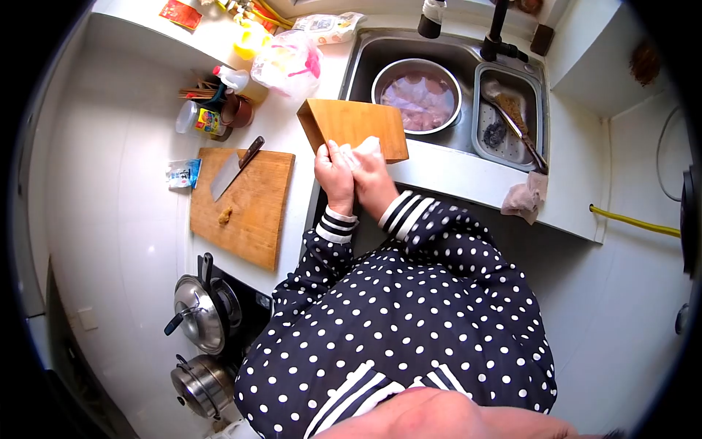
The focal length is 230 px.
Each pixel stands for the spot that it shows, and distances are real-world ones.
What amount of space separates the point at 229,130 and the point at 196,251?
0.539 meters

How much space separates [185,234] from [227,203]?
359mm

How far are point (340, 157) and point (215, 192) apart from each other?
1.910 ft

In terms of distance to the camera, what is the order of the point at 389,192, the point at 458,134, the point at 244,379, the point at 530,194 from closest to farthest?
the point at 244,379 < the point at 389,192 < the point at 530,194 < the point at 458,134

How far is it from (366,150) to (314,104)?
0.124 meters

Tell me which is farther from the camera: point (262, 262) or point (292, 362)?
point (262, 262)

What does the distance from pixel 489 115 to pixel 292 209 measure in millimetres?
688

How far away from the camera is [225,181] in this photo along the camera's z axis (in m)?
0.665

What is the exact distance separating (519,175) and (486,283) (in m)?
0.380

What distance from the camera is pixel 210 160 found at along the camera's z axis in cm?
70.5

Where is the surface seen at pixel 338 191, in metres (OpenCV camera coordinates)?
(-0.027, -0.052, 0.350)

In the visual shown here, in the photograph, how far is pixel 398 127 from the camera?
44.6 cm

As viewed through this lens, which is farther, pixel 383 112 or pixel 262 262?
pixel 262 262

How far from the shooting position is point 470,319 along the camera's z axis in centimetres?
22.2

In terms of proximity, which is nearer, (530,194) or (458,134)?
(530,194)

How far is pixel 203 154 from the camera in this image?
0.726 meters

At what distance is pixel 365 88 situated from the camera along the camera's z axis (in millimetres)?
626

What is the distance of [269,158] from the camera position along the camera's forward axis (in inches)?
23.83

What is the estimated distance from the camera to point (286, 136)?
0.635 metres

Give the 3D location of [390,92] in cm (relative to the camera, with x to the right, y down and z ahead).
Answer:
(12.3, -46.9, 69.3)

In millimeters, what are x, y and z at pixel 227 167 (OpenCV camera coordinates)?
(-436, -191, 658)

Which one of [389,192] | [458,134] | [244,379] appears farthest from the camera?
[458,134]

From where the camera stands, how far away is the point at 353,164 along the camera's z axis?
1.201ft
